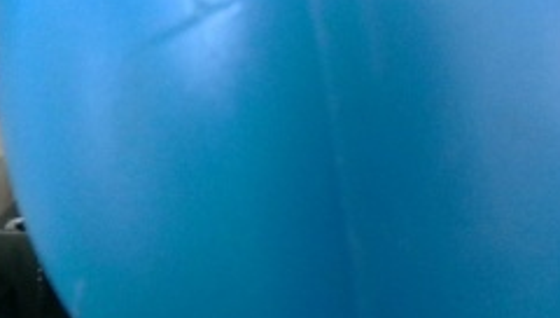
**Question:** Please determine whether the surface at [19, 277] is closer to the camera than the surface at [495, 50].
**Answer:** Nope.

**Question:** In this picture, how far from the camera is the surface at [115, 223]?
**Answer:** Approximately 52 mm.

**Question:** Find the real distance, not the image one, between the surface at [19, 277] and the surface at [465, 174].
**Answer:** Approximately 63 mm.

